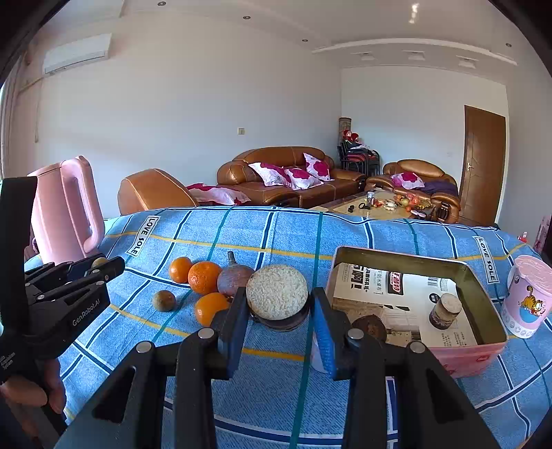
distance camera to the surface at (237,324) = 8.6cm
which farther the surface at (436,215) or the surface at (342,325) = the surface at (436,215)
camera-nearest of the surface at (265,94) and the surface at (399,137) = the surface at (265,94)
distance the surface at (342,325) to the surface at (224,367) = 5.0cm
